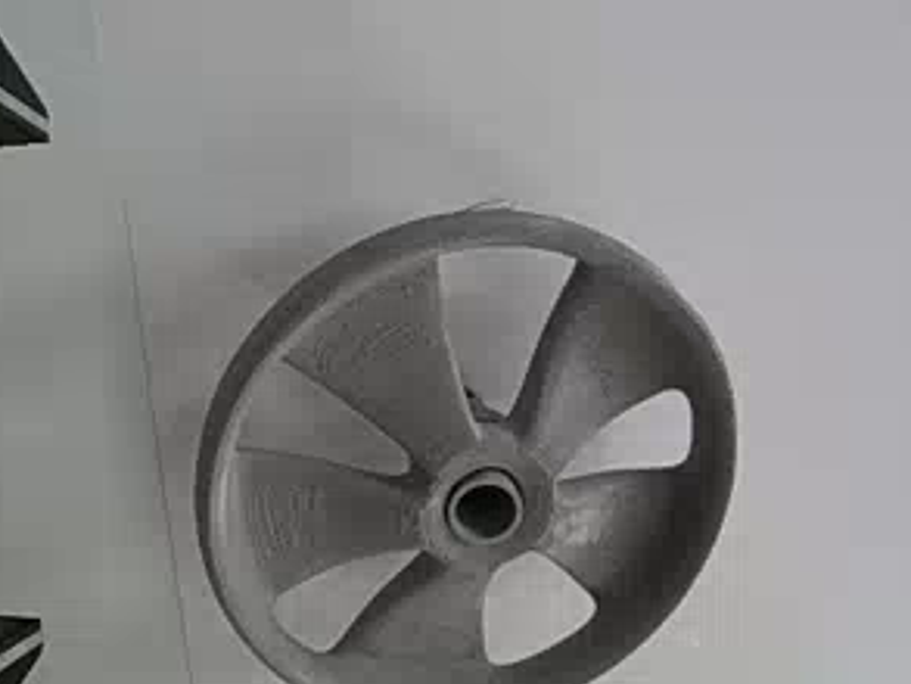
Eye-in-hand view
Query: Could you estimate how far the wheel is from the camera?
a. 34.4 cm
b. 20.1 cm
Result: a. 34.4 cm
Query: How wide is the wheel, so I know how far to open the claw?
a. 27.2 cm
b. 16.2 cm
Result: a. 27.2 cm
